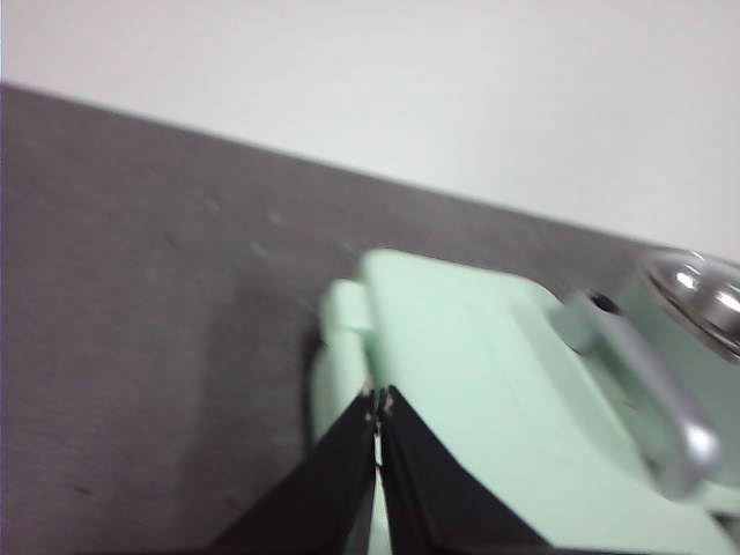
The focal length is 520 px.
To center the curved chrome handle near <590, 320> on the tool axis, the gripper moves 5.2 inches right and 2.8 inches down.
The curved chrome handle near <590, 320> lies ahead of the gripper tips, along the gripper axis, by 7.8 inches.
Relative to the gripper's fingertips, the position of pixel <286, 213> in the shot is higher.
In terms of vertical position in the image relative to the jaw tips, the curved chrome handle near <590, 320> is further up.
